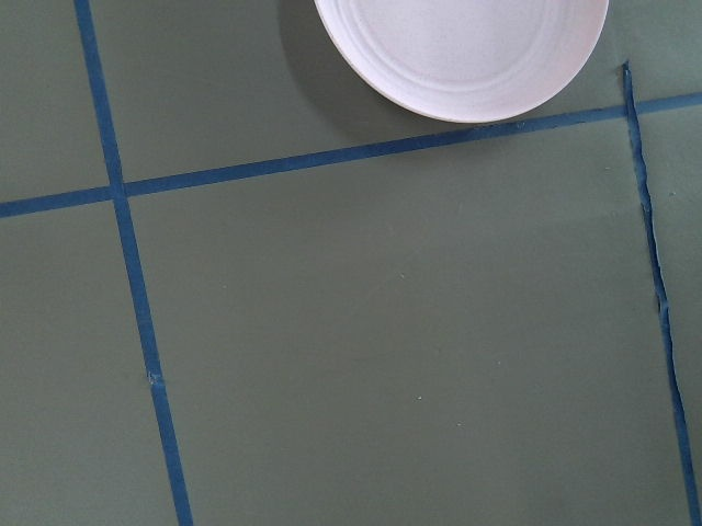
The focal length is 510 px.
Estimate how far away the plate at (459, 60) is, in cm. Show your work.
Physical size ≈ 17.9 cm
Edges: (348, 61), (585, 61)
Size in pixels = 585 - 348 = 237 px
Depth = focal length * physical size / size in pixels = 510 * 17.9 / 237 = 38.5 cm
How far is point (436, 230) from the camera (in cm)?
39.7
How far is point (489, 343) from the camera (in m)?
0.41
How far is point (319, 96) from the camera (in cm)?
38.1
